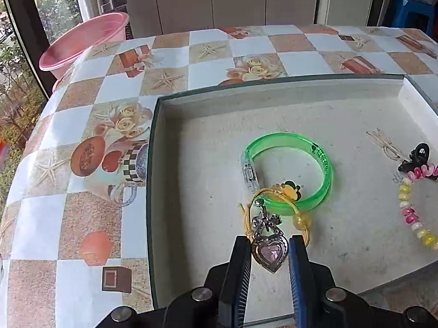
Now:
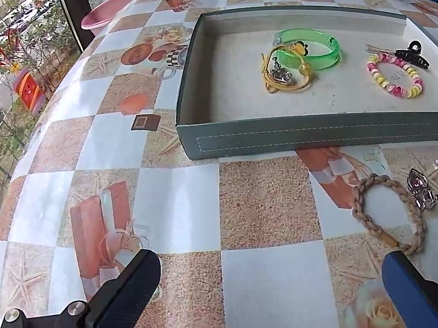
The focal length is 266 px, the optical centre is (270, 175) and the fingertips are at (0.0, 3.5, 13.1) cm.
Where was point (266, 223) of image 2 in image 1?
out of view
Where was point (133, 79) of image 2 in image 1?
[88, 203]
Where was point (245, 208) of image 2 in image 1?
out of view
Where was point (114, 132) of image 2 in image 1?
[83, 293]
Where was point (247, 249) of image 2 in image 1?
out of view
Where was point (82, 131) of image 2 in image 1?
[49, 283]
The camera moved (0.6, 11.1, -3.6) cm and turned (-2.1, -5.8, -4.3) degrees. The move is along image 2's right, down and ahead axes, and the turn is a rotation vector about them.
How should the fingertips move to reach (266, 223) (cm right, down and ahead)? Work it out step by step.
Match in image 1: out of view, so can't triangulate
Estimated depth: about 16.9 cm
Right of the camera = (x - centre x) * depth / focal length = (266 - 270) * 16.9 / 266 = -0.3 cm
Down from the camera = (y - centre y) * depth / focal length = (223 - 175) * 16.9 / 266 = 3.0 cm
Offset = (right, down, depth) - fingertips = (-0.3, 3.0, 16.9) - (0.0, 3.5, 13.1) = (-0.3, -0.5, 3.8) cm
Between the fingers? no
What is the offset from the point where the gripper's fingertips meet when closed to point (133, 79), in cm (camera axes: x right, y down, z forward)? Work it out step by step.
Match in image 1: (88, 203)
Lens distortion: too large to triangulate
Estimated depth: about 24.9 cm
Right of the camera: about -15.0 cm
Down from the camera: about -10.5 cm
Offset = (right, down, depth) - fingertips = (-15.0, -10.5, 24.9) - (0.0, 3.5, 13.1) = (-15.0, -14.0, 11.8) cm
Between the fingers? no
